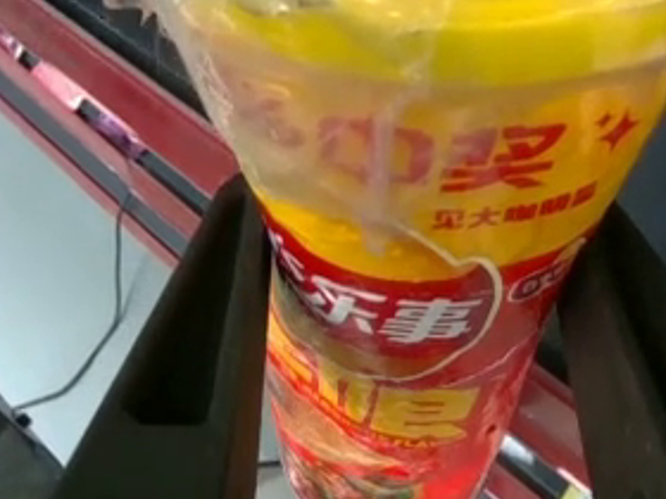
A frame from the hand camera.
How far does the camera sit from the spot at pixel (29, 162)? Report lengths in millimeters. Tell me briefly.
The distance from the camera to the spot at pixel (29, 162) is 1663 millimeters.
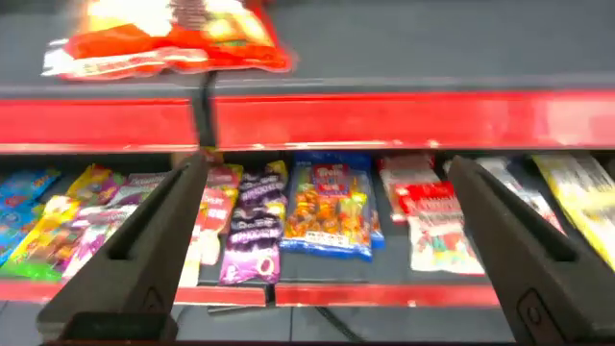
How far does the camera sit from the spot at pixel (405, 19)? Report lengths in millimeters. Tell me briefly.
The distance from the camera to the spot at pixel (405, 19) is 288 millimeters.
